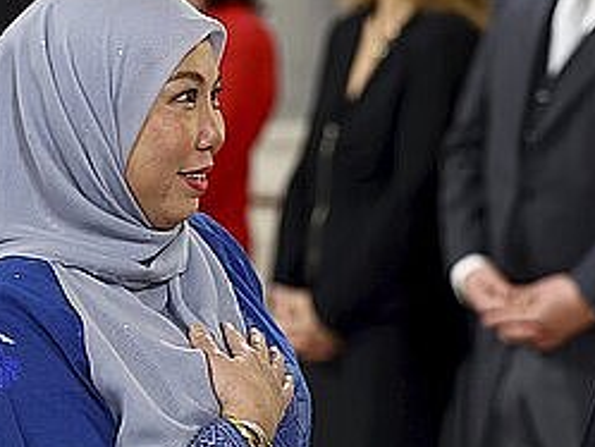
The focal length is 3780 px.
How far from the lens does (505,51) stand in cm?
570

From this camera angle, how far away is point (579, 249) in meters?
5.52

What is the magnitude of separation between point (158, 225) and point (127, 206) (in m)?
0.06

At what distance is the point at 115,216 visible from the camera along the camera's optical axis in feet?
10.9

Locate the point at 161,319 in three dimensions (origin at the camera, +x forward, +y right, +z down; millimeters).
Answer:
(3350, -121, 85)

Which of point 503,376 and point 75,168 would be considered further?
point 503,376

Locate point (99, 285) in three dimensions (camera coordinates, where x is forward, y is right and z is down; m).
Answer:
(3.27, -0.17, 0.05)

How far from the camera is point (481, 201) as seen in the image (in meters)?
5.73

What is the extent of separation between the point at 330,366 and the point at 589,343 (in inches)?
23.6

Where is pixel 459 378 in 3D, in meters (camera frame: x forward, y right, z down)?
(6.04, 0.26, 0.25)

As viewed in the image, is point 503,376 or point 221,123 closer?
point 221,123

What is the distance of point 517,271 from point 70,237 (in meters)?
2.40

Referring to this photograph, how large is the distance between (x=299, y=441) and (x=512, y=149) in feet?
6.91

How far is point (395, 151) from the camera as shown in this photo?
5945mm

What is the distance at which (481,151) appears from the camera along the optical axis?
578cm

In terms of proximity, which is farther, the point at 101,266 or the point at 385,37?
the point at 385,37

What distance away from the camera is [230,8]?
20.9ft

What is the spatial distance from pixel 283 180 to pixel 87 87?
4648 mm

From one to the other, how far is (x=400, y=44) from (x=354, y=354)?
1.62 ft

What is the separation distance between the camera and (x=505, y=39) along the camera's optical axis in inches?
225

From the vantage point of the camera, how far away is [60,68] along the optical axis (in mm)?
3268
